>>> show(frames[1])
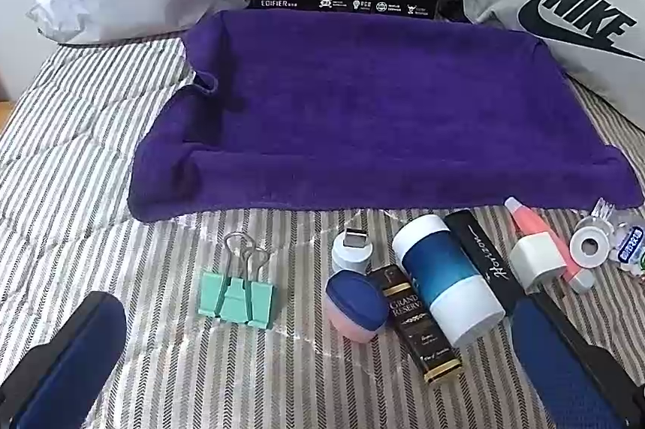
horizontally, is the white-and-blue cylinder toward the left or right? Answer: Right.
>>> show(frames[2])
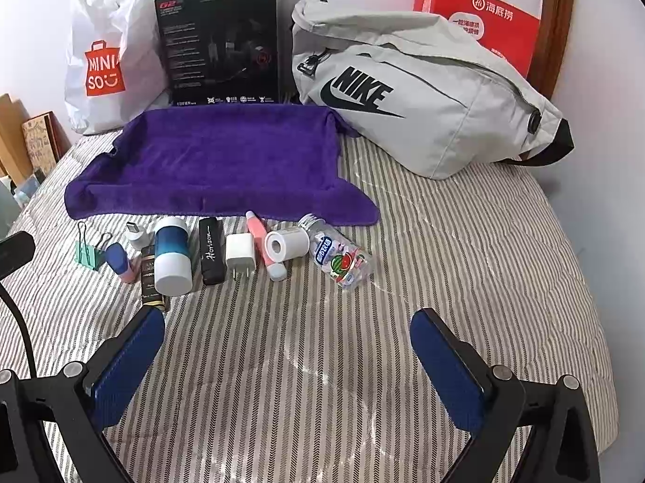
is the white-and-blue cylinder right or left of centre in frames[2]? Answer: Left.
